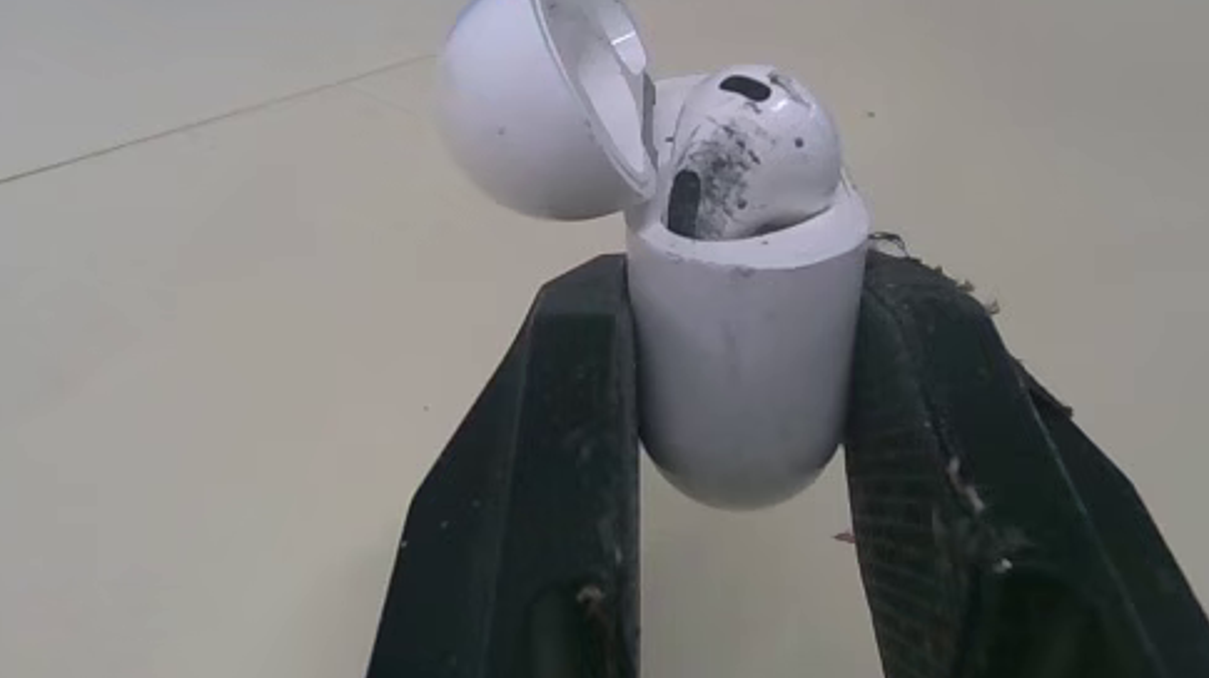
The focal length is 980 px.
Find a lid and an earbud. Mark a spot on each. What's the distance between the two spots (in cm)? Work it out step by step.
Lid: at (547, 93), depth ≈ 7.2 cm
Earbud: at (759, 155), depth ≈ 7.6 cm
Gap across the image ≈ 1.7 cm
Depth gap = 7.6 - 7.2 = 0.4 cm
Total distance = sqrt(gap across the image^2 + depth gap^2) = sqrt(1.7^2 + 0.4^2) = 1.7 cm
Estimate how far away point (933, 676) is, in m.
0.066
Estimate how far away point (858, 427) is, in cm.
8.1
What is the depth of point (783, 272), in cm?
7.4
